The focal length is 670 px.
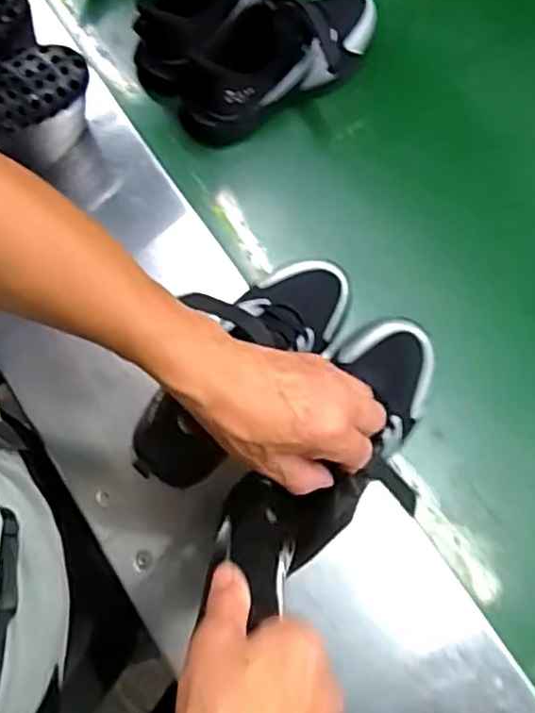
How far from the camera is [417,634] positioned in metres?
0.610

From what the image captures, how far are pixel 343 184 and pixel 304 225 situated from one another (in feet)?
0.212

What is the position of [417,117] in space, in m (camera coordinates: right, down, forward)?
(0.167, -0.272, 0.715)

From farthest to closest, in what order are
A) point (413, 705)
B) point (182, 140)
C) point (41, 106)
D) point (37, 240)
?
point (182, 140) > point (413, 705) > point (41, 106) > point (37, 240)

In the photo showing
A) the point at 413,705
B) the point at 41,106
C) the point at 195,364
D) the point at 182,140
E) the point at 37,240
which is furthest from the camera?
the point at 182,140

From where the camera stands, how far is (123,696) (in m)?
1.095

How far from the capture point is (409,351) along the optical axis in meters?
0.559

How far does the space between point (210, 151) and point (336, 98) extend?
0.155 m

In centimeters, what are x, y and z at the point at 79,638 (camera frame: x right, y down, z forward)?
(-17.9, 25.7, 67.5)

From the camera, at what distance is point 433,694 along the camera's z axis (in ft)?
1.960

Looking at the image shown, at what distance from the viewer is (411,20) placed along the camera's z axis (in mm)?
738

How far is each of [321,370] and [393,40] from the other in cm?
48.9

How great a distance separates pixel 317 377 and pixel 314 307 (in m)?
0.179

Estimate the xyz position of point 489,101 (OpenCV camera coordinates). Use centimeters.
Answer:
(24.6, -28.8, 71.2)

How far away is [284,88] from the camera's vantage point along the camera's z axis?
0.658 metres

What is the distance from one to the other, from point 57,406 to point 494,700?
17.80 inches

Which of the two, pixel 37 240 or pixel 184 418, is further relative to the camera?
pixel 184 418

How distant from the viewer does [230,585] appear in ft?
1.336

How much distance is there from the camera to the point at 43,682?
491 millimetres

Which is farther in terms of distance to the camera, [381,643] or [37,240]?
[381,643]

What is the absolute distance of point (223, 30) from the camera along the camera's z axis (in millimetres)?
619

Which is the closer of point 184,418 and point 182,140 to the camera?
point 184,418

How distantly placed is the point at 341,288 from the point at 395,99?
0.877 feet
